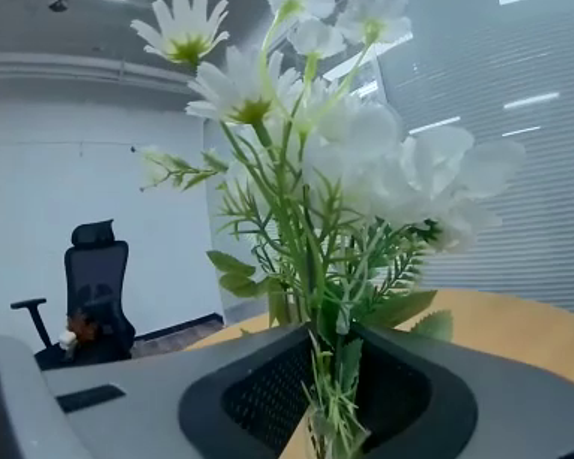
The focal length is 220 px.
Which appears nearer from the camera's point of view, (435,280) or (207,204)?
(435,280)

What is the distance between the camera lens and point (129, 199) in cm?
222.1

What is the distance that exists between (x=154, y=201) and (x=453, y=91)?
8.798 feet

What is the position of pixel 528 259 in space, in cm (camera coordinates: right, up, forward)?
(79.7, -12.0, 48.9)

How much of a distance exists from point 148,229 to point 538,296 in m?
2.96

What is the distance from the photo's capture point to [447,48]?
1.911ft

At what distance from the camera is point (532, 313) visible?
0.33 m

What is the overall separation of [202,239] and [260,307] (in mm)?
1095

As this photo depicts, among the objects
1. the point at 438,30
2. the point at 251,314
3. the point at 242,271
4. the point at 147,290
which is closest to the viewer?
the point at 242,271

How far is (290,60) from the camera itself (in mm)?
1294

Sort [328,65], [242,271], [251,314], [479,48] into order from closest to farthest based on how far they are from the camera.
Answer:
1. [242,271]
2. [479,48]
3. [328,65]
4. [251,314]

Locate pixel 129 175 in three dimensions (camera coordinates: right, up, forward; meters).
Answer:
(-1.710, 0.541, 2.223)

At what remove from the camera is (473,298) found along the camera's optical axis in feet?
1.72

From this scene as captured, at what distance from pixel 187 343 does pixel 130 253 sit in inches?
41.96

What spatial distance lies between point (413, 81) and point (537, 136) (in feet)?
1.76

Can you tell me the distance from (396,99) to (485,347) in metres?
0.95

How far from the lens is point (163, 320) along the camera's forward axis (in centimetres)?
231.3

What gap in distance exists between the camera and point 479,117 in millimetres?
559

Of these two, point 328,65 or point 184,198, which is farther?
point 184,198

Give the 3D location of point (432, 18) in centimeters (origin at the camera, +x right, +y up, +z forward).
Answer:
(57.3, 90.7, 59.0)

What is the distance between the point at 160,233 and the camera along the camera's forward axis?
7.692ft

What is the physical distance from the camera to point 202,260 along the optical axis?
98.44 inches

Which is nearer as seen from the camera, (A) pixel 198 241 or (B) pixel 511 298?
(B) pixel 511 298
